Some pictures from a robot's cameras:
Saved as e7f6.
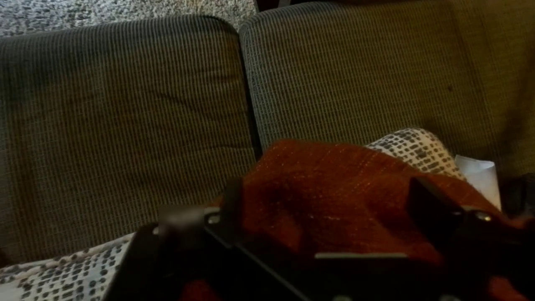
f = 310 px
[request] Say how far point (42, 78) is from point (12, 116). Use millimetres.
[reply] 63
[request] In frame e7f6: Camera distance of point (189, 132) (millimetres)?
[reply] 441
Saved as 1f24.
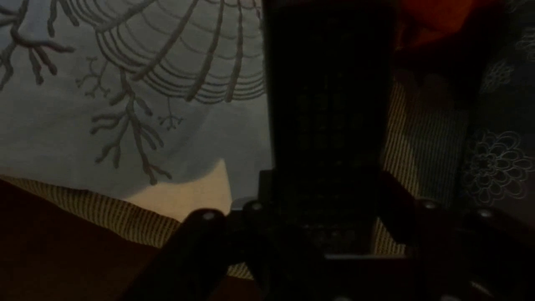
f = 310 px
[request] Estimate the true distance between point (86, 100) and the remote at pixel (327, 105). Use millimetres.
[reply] 172
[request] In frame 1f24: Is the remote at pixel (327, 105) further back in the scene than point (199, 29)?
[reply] No
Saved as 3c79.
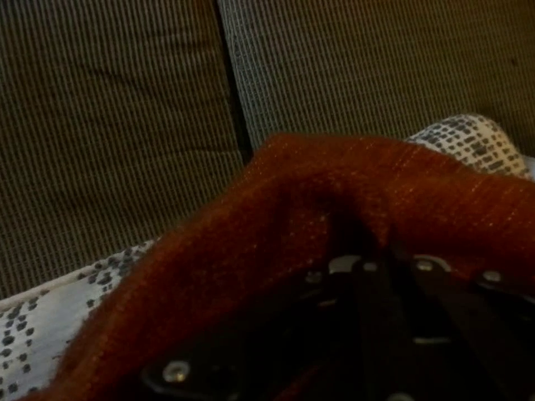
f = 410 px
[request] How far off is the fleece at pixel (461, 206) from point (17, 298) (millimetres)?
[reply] 275
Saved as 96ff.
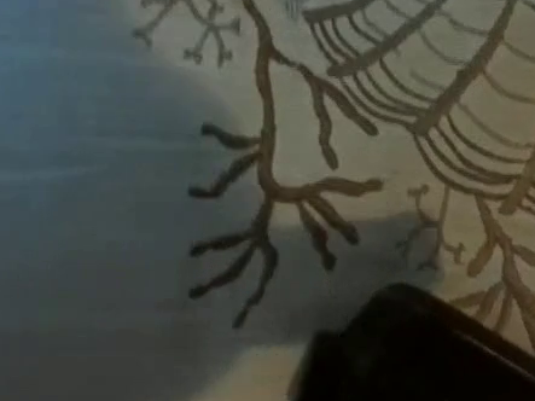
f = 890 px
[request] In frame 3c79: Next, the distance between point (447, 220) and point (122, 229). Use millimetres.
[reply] 303
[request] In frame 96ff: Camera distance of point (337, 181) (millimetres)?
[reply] 275
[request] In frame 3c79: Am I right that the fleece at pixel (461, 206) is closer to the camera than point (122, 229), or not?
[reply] Yes
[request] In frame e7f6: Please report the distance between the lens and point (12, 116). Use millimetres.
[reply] 410
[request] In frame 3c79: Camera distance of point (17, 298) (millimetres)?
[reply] 271
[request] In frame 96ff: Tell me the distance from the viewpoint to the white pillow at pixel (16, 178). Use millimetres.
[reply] 283
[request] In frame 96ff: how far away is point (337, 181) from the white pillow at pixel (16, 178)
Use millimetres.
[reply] 95
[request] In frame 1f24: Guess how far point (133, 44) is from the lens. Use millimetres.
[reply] 212
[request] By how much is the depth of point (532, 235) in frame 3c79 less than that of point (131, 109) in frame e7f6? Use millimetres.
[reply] 211
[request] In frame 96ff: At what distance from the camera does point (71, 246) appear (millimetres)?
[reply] 277
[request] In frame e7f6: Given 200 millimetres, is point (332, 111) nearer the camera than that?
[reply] No
